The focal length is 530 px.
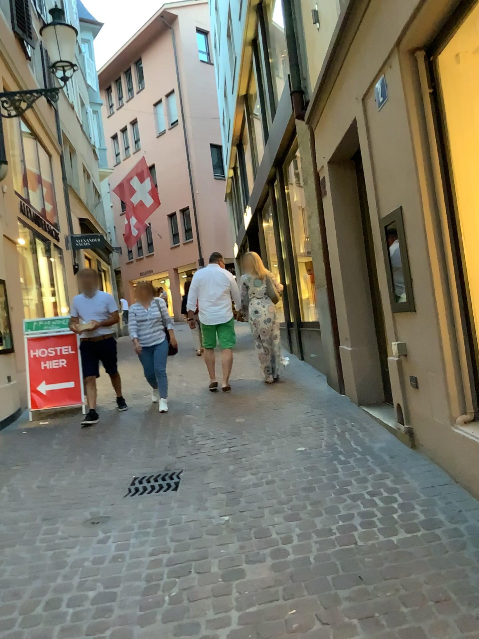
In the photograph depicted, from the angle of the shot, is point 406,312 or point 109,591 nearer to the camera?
point 109,591

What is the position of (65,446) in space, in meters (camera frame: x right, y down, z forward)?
(-1.59, 1.23, 4.86)

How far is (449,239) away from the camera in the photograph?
2.89m

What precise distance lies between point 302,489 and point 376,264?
164cm

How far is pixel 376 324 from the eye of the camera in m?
4.63

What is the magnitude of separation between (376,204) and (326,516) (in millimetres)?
2024

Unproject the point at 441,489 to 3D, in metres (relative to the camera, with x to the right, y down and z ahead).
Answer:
(1.11, 0.96, 2.91)

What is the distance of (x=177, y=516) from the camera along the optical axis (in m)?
3.07

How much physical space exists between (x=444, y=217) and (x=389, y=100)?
83cm

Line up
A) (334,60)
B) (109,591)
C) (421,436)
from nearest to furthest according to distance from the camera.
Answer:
(109,591) → (421,436) → (334,60)

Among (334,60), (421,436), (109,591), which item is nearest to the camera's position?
(109,591)

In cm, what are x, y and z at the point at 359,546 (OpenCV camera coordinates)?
(55, 107, 244)

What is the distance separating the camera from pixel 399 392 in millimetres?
3725

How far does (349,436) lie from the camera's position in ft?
13.3

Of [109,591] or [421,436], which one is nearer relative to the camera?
[109,591]

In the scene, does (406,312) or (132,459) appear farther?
(132,459)

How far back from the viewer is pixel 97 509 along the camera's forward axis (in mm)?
3316

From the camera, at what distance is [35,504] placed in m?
3.49

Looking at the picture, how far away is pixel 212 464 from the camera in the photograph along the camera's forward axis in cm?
394

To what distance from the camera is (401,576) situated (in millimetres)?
2172

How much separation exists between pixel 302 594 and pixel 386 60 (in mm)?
2843

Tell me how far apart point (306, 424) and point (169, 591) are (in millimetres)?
2461

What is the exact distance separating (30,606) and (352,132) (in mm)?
3691
